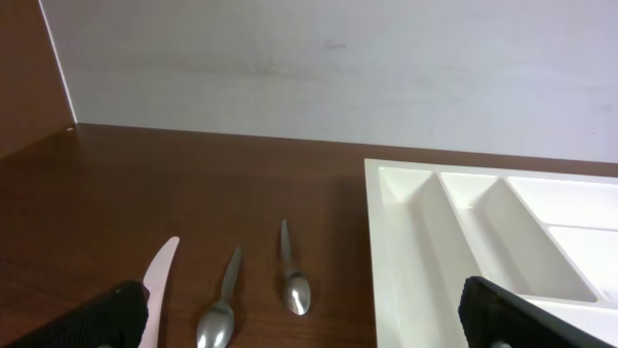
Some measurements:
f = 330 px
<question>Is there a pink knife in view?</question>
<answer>Yep.</answer>
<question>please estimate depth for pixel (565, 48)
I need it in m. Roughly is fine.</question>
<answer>Depth: 0.51 metres.</answer>
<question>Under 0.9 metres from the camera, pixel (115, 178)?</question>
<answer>Yep.</answer>
